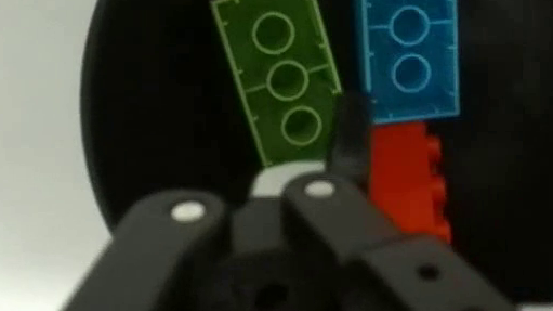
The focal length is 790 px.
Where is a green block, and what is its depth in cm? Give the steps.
Pixel: (276, 73)
Edge pixels: (236, 88), (334, 59)
Apparent size = √((334 - 236)² + (88 - 59)²) = 102 px
True size ≈ 3.2 cm
Distance = focal length · true size / apparent size = 790 · 3.2 / 102 = 24.8 cm
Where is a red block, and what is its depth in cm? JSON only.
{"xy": [404, 173], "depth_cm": 25.5}
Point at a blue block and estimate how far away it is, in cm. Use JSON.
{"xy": [430, 25], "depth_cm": 25.8}
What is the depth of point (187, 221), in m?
0.109
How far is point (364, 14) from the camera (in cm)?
25.5
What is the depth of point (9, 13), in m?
0.249
